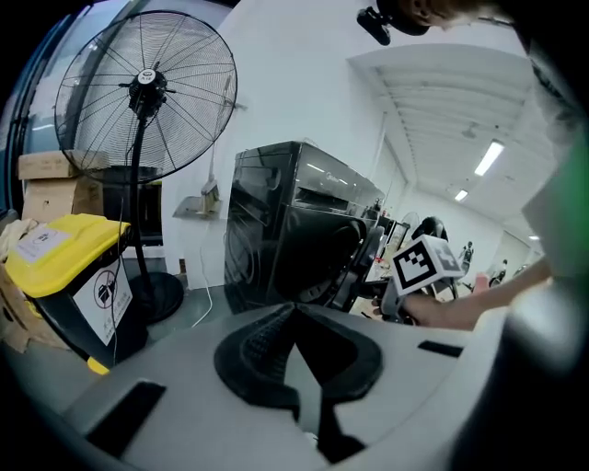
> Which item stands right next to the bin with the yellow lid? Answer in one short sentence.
A tall black pedestal fan stands next to the bin.
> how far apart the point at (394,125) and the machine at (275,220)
317.0cm
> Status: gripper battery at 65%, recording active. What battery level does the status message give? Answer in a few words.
65%
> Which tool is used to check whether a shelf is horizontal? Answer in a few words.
A spirit level
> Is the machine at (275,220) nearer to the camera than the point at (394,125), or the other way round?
The machine at (275,220)
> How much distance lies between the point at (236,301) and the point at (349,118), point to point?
198.9cm
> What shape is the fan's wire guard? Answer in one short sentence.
The fan's wire guard is round.
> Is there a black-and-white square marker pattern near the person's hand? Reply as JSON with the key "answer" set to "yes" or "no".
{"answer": "yes"}
